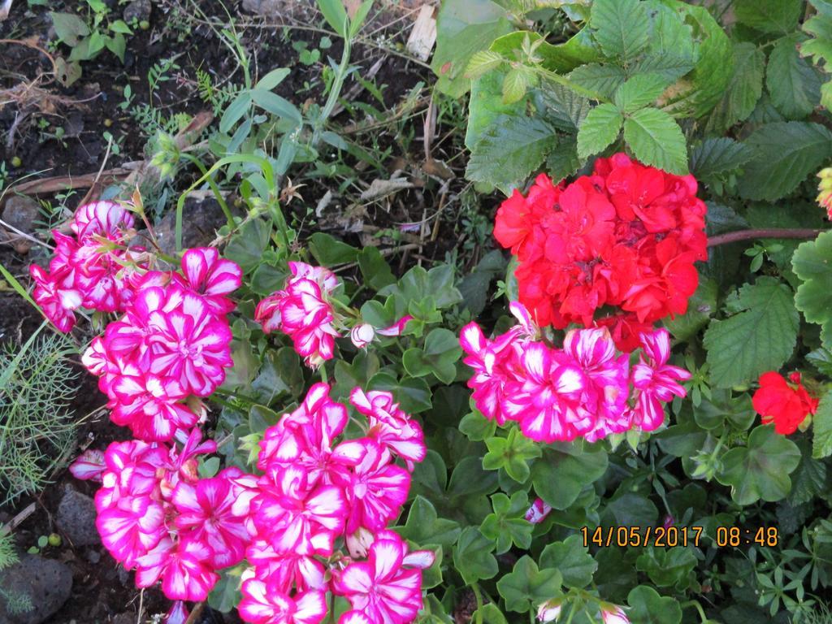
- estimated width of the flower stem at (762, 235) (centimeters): 0.4
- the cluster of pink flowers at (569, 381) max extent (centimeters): 9.5
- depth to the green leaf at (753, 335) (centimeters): 57.6
